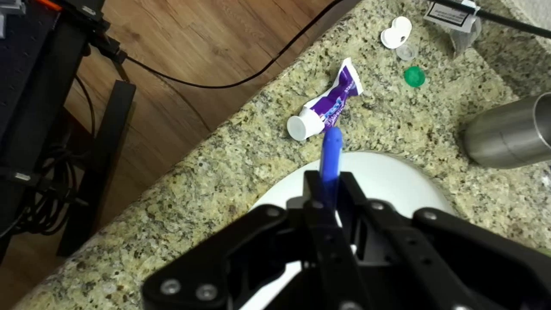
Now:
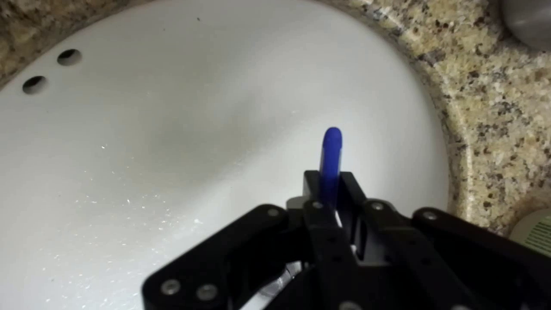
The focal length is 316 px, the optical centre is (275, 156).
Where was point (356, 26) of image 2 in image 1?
[401, 165]
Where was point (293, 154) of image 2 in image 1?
hidden
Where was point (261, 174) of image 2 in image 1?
hidden
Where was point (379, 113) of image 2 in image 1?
[420, 207]
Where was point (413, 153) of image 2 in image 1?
hidden
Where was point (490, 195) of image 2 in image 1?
hidden
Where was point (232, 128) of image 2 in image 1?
hidden
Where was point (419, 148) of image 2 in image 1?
hidden
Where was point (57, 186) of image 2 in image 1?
hidden
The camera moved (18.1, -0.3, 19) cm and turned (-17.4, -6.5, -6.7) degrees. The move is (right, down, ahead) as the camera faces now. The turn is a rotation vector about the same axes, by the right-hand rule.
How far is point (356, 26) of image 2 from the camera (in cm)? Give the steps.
In image 1: (401, 165)
Lens distortion: small
With the camera's turn undone = (401, 165) rotated by (17.4, 6.5, 6.7) degrees = (454, 83)
Disparity in x = 454 - 356 = 98 px
Pixels from centre = 454 - 275 = 179 px
Depth = (focal length * move right - pixels from centre * move ahead) / disparity = (316 * 18.1 - 179 * 19) / 98 = (5719.6 - 3401) / 98 = 2318.6 / 98 = 23.7 cm
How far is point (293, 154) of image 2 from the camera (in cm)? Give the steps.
In image 1: hidden, so can't triangulate
Depth ~ 26.4 cm
